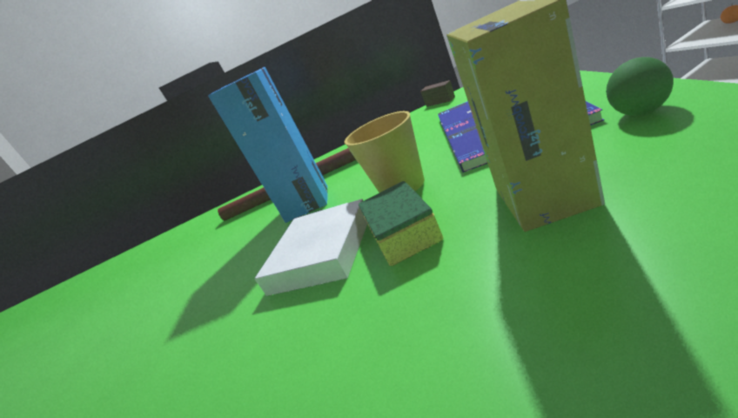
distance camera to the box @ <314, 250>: 40.1cm
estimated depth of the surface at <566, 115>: 28.2cm
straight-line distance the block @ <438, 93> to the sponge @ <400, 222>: 47.6cm
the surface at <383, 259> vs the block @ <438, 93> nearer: the surface at <383, 259>
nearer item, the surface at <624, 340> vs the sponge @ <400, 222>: the surface at <624, 340>
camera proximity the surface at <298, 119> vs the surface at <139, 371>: the surface at <139, 371>
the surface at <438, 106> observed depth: 75.4cm
